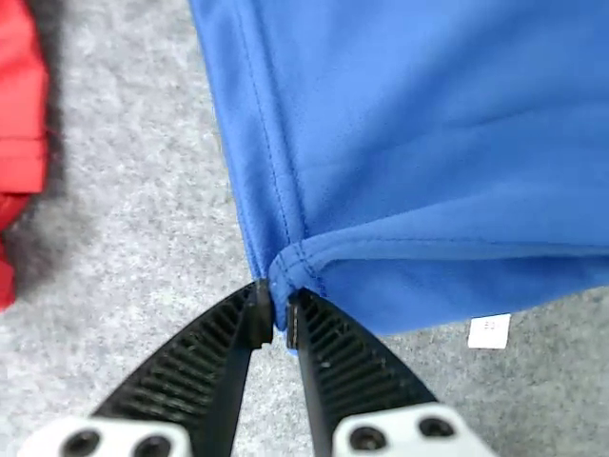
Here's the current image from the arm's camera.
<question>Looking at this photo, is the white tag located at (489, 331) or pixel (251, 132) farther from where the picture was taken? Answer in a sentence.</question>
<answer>As for the white tag located at (489, 331) and pixel (251, 132), the farther away is the white tag located at (489, 331).</answer>
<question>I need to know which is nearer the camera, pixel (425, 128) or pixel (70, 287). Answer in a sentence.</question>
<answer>Comparing pixel (425, 128) and pixel (70, 287), the smaller distance from the camera belongs to pixel (425, 128).</answer>
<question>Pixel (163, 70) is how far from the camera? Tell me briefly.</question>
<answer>Pixel (163, 70) appears at a camera distance of 0.144 m.</answer>
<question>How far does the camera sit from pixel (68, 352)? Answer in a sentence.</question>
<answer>From where the picture was taken, pixel (68, 352) is about 0.174 m away.</answer>
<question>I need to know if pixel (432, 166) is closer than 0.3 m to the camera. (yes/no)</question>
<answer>yes</answer>
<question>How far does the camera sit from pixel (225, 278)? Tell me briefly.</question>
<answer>Along the camera's viewing axis, pixel (225, 278) is 0.162 m out.</answer>
